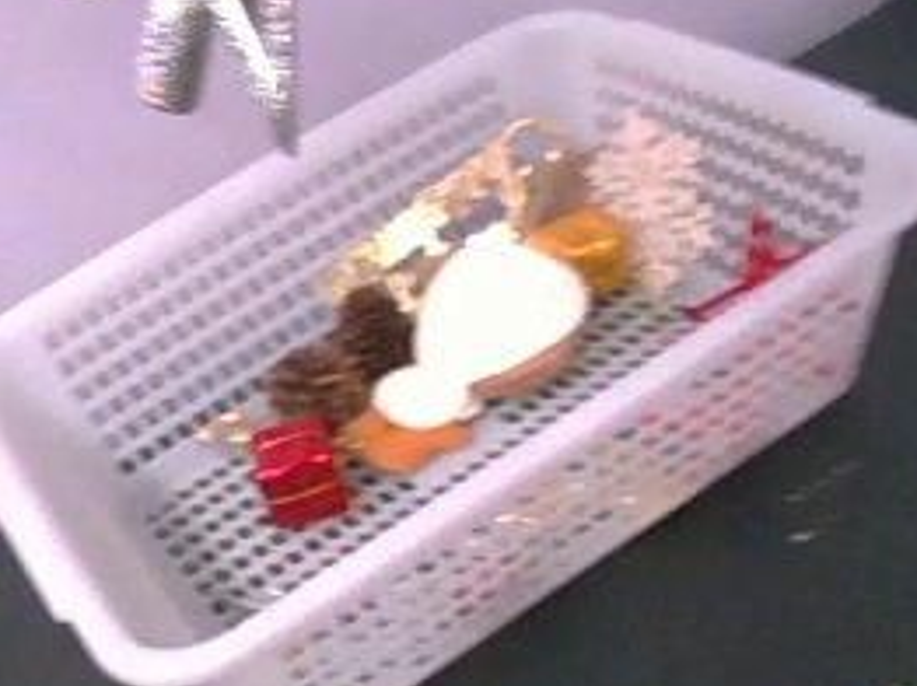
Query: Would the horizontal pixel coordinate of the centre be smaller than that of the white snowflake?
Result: yes
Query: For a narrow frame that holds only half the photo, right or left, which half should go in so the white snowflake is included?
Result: right
